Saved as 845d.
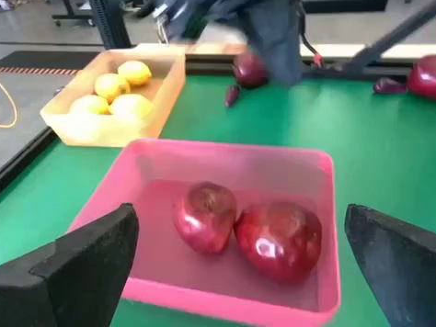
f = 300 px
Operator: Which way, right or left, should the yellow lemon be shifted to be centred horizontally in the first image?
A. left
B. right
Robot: B.
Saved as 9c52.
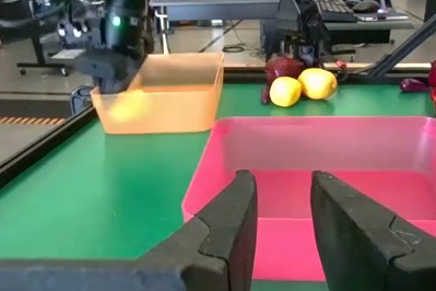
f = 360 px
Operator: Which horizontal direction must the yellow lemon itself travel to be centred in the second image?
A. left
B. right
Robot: A.
